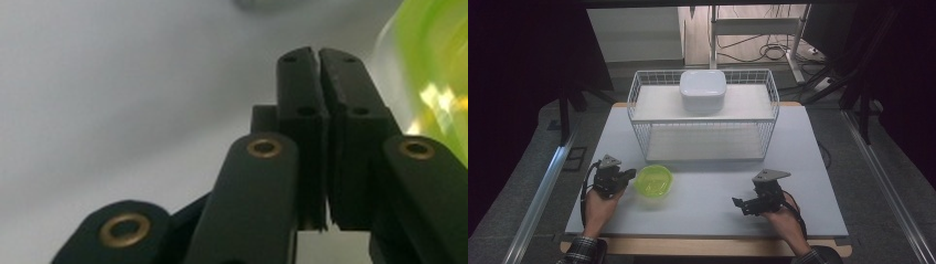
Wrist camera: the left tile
1. I'm trying to figure out if the point at (280, 38) or the point at (49, 179) is closer to the camera. Which?
the point at (49, 179)
2. how far is it the point at (280, 38) to the point at (342, 115)
Give it in millimeters.
96 millimetres
3. Compute the norm of the vector from the point at (45, 175) to the point at (49, 179). Give it in millimeters.
2 millimetres
